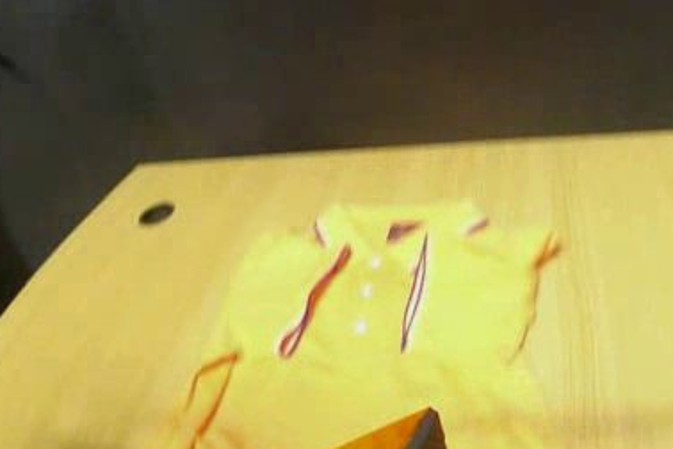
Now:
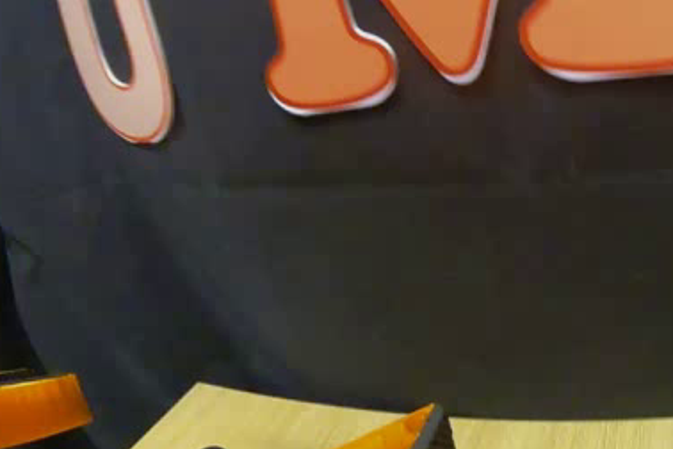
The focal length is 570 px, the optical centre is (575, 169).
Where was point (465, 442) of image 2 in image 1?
[385, 150]
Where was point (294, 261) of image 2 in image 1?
[270, 5]
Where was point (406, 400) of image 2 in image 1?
[339, 123]
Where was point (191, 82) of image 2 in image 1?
out of view
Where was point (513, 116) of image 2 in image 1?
out of view
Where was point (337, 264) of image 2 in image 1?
[306, 2]
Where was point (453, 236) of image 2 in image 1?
out of view
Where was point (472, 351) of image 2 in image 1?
[399, 65]
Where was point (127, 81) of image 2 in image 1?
out of view
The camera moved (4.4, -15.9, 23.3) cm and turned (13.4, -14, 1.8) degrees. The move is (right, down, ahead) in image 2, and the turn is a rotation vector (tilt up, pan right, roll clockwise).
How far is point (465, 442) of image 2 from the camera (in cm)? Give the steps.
Match in image 1: (385, 150)
Lens distortion: too large to triangulate
Estimated depth ≈ 49.9 cm
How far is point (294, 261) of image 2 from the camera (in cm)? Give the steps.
Match in image 1: (270, 5)
Lens distortion: too large to triangulate
Estimated depth ≈ 47.7 cm
